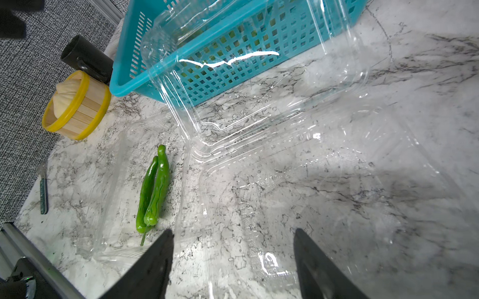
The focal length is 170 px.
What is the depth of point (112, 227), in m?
0.282
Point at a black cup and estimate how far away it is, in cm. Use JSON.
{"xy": [82, 55], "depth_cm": 43.2}
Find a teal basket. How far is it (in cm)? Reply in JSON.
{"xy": [277, 27], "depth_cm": 19.3}
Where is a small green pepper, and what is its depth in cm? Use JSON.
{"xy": [162, 180], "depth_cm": 24.9}
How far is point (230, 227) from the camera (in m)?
0.200
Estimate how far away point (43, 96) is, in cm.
52.7
